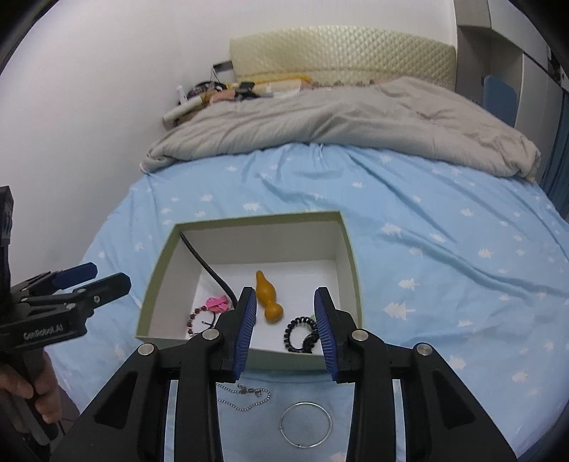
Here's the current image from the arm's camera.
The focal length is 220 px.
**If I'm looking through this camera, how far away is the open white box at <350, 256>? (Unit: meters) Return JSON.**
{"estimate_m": 0.238}

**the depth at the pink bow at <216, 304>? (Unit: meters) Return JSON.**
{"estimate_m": 0.312}

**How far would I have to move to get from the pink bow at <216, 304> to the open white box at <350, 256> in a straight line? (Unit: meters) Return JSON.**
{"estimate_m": 0.208}

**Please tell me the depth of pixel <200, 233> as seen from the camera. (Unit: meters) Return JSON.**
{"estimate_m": 0.313}

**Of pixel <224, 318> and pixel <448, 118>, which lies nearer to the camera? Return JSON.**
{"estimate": "pixel <224, 318>"}

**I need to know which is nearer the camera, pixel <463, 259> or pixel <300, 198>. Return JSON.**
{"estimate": "pixel <463, 259>"}

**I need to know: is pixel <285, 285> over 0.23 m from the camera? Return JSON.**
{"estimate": true}

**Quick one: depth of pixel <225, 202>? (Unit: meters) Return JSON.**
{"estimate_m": 0.491}

